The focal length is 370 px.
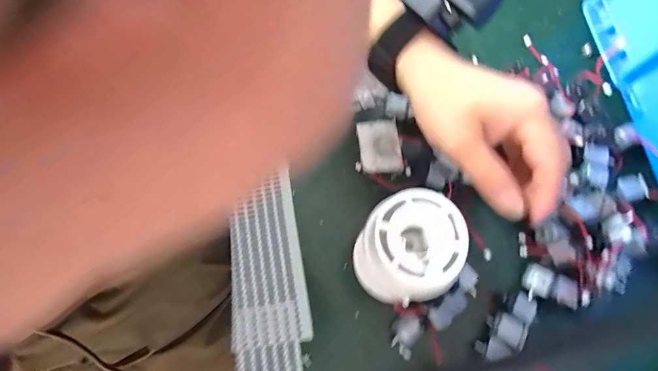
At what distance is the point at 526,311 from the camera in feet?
0.888

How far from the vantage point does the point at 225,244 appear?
1.158 ft

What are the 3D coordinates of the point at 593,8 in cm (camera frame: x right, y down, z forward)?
(24.8, -16.5, 34.6)

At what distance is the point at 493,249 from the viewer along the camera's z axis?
287 mm

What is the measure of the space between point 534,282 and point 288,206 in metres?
0.196

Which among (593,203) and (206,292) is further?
(206,292)

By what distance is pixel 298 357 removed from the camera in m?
0.266

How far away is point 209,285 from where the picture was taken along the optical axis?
363 millimetres

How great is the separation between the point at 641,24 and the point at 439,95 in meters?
0.248

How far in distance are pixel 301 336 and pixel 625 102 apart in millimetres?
340

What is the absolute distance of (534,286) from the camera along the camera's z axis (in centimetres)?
27.4

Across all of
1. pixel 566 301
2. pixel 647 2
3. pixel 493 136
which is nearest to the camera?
pixel 493 136

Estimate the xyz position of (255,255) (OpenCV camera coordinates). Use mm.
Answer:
(-57, 54, 289)

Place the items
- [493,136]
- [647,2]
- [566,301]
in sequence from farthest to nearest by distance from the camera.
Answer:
[647,2] > [566,301] > [493,136]

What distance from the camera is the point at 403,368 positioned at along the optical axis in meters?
0.267

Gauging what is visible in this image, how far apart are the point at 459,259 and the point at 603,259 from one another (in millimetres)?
139

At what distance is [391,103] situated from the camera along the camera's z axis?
332 millimetres

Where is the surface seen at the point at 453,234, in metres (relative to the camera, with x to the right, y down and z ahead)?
(0.073, 0.029, 0.218)

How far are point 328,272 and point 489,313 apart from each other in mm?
173

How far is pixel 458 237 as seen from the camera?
0.217 m

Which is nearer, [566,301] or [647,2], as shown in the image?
[566,301]

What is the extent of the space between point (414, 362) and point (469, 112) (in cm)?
17.9

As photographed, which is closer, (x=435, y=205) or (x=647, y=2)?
(x=435, y=205)
